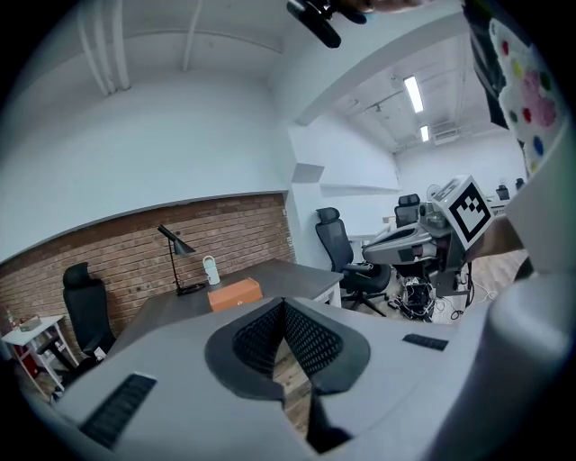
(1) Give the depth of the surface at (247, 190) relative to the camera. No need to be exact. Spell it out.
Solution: one hundred sixteen centimetres
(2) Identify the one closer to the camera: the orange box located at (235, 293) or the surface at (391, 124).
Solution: the orange box located at (235, 293)
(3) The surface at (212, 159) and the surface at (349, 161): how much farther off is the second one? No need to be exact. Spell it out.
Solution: one hundred twenty-nine centimetres
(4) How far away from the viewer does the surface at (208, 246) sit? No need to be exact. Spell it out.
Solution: one hundred eight centimetres
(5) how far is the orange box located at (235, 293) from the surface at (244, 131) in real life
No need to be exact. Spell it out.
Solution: one hundred forty-five centimetres
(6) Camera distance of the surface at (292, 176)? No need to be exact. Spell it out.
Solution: one hundred thirty-two centimetres
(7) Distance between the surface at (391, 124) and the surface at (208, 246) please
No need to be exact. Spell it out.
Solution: five hundred thirty-four centimetres
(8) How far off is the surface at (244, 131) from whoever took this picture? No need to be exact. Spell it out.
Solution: one hundred seventeen centimetres
